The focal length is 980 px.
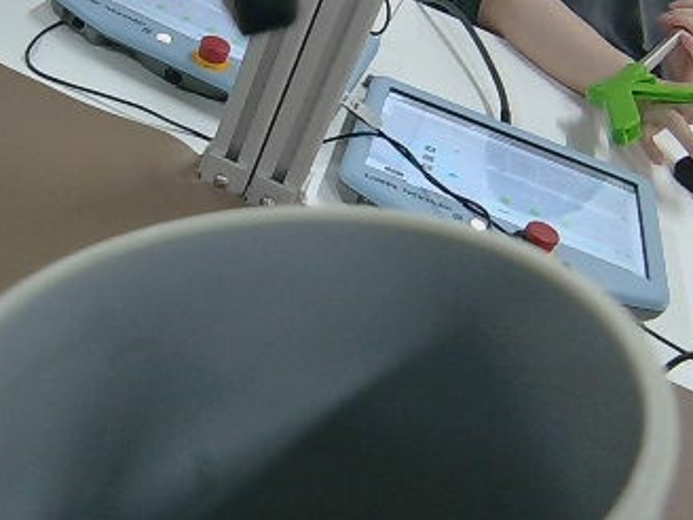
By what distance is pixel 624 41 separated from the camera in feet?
4.566

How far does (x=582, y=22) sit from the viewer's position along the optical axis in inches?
49.20

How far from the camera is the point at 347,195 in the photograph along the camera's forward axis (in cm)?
84.9

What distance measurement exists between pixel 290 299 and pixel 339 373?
1.4cm

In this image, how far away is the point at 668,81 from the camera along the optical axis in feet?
3.821

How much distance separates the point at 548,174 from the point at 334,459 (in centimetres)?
84.3

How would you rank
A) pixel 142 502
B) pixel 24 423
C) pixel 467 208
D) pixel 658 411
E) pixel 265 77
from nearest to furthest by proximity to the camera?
pixel 658 411 → pixel 24 423 → pixel 142 502 → pixel 265 77 → pixel 467 208

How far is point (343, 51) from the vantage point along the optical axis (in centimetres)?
55.3

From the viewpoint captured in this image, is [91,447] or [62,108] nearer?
[91,447]

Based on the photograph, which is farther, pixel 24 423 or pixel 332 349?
pixel 332 349

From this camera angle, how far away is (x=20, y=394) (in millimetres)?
124

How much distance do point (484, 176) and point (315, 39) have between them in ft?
1.316

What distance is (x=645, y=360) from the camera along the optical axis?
0.109m

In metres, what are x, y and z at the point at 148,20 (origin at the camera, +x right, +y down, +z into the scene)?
(-0.190, -0.232, 0.919)

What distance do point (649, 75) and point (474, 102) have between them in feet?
0.659

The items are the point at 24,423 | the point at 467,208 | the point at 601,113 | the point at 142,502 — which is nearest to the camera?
the point at 24,423

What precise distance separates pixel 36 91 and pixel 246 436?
54.0cm

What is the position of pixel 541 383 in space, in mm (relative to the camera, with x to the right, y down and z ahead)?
(24, 16, 129)

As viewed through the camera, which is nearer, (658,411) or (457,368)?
(658,411)

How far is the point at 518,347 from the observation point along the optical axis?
0.429 ft

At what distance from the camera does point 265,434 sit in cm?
15.2

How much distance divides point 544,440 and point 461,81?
1029 millimetres

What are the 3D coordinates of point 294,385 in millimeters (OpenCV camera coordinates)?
(-8, 19, 150)
